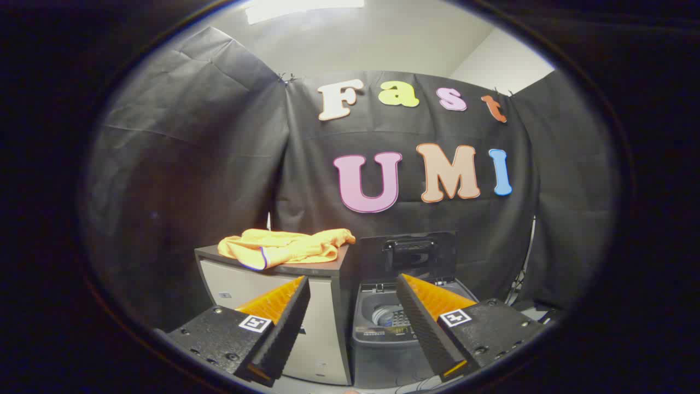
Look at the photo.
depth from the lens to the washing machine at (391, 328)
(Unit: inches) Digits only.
13.5

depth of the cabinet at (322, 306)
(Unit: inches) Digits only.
11.9

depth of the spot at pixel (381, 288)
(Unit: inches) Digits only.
22.2

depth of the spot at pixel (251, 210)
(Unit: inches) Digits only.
29.2

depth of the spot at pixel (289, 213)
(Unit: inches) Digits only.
34.6

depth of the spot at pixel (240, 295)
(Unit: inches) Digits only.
12.0

